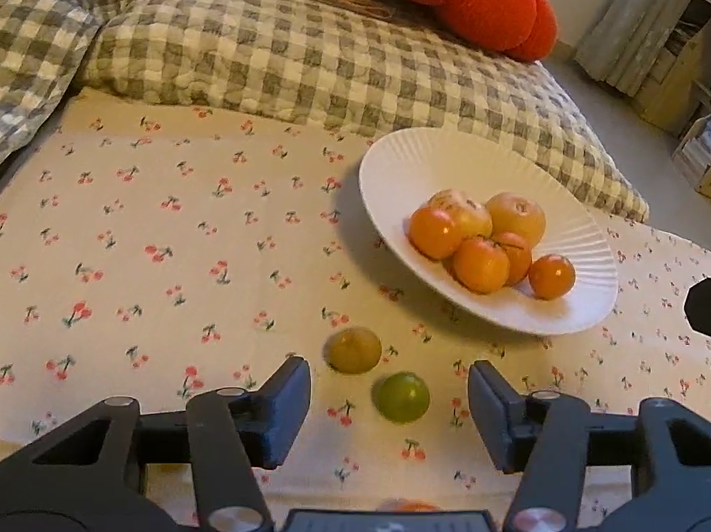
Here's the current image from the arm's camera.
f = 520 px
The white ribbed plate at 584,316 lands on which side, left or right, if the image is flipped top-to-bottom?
Right.

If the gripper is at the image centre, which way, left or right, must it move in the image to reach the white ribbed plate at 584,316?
Right.

